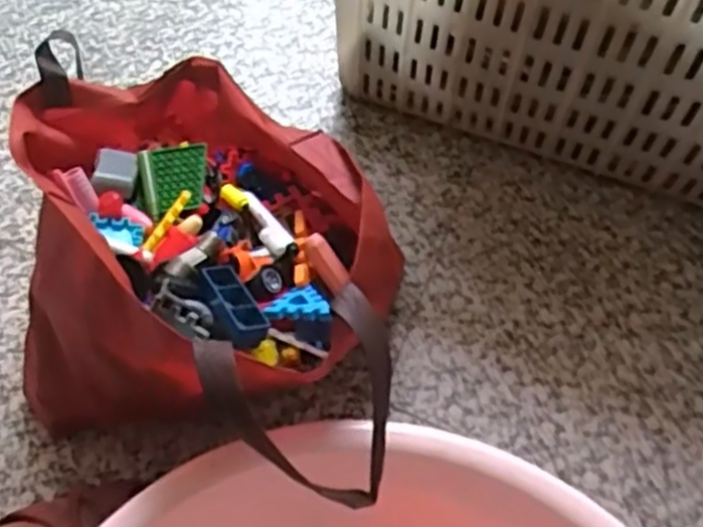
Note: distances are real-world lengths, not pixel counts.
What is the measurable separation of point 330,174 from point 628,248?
435mm

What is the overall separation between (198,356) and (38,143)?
0.270 metres

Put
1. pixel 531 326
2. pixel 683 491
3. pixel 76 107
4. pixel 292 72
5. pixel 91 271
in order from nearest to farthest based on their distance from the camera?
pixel 91 271
pixel 76 107
pixel 683 491
pixel 531 326
pixel 292 72

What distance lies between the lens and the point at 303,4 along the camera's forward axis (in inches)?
43.48

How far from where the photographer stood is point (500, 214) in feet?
2.966

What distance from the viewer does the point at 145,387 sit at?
1.903ft

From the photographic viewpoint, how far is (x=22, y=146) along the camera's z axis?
600 mm

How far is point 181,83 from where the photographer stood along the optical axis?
2.310ft

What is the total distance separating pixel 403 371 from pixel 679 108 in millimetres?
373

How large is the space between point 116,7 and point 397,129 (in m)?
0.483

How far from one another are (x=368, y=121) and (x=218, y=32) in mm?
273

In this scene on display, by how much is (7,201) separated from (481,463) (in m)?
0.635

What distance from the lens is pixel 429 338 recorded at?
2.670 ft

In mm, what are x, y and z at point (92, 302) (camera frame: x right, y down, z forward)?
(-198, 30, 566)

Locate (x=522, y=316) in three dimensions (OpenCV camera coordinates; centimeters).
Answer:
(17.8, 5.4, 83.5)

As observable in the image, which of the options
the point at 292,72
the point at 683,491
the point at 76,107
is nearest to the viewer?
the point at 76,107

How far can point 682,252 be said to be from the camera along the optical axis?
89.4cm

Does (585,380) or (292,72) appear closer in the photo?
(585,380)

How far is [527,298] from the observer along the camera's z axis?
846 millimetres

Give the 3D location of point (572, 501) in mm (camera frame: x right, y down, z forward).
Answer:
(150, 162, 562)

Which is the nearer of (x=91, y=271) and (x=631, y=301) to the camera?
(x=91, y=271)

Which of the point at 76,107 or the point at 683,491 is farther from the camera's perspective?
the point at 683,491

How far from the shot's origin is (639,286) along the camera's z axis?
86.4cm
